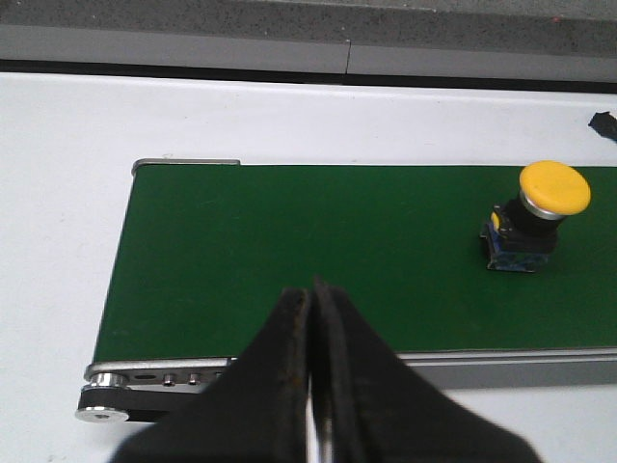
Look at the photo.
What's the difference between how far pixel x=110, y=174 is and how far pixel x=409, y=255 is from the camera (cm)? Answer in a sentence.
Pixel x=110, y=174 sits 11.1 cm further back.
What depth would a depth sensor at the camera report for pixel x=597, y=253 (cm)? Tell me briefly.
32.8 cm or so.
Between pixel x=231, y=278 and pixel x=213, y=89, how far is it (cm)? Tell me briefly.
~28.1 cm
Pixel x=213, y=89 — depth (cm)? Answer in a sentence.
It's 51.2 cm away.
